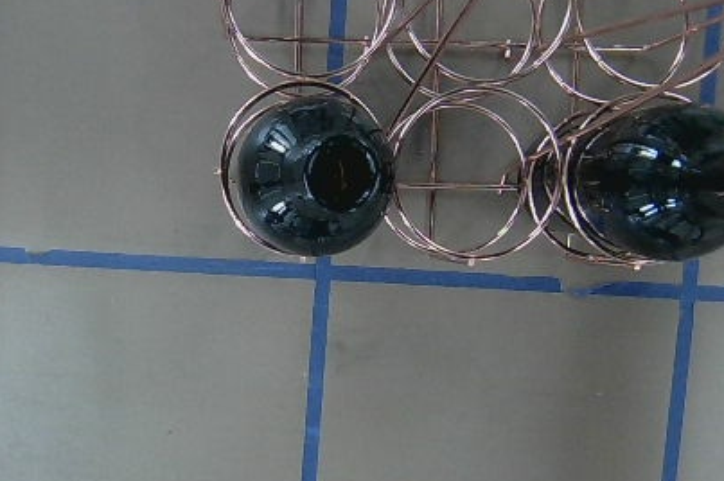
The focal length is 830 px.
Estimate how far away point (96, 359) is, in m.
0.529
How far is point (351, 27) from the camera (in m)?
0.513
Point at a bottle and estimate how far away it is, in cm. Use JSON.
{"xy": [315, 158], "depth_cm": 27.0}
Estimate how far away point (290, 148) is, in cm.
35.2
